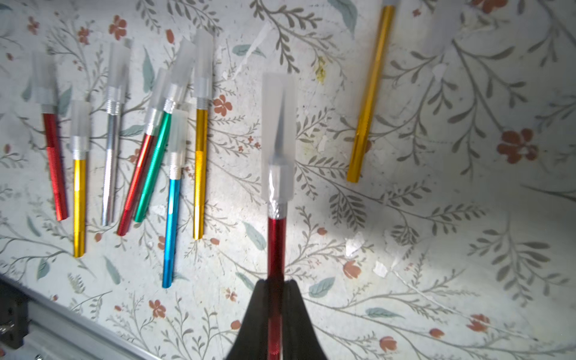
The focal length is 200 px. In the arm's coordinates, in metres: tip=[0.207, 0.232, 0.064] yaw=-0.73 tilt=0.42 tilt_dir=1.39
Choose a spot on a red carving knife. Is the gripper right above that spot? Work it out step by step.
Red carving knife: pixel (276, 246)
Spot straight below the gripper: (297, 242)
Gap right in the picture ~ 0.001 m
Gap up in the picture ~ 0.026 m
Picture right, in the arm's axes = (cos(yaw), sin(yaw)) = (cos(-0.73), sin(-0.73)) = (0.745, -0.667)
Picture up, in the arm's axes = (-sin(yaw), cos(yaw)) = (0.667, 0.745)
Move = gap right * picture right + gap up * picture up = 0.001 * (0.745, -0.667) + 0.026 * (0.667, 0.745) = (0.018, 0.019) m
New position = tip + move = (0.207, 0.232) + (0.018, 0.019) = (0.225, 0.251) m
Distance to move = sqrt(0.018**2 + 0.019**2) = 0.026 m
Lined up (within 0.02 m)? 0.026 >= 0.02, so no
